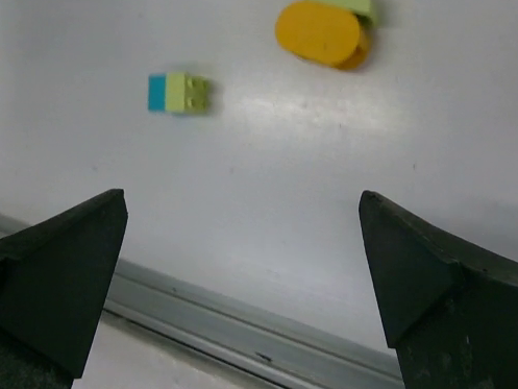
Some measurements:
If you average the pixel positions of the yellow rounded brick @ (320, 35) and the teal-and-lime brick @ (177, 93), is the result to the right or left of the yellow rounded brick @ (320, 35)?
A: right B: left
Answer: B
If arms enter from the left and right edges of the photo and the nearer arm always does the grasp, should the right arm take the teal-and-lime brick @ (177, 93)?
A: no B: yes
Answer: A
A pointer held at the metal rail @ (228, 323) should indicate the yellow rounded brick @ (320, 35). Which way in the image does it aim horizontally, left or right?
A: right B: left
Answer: A
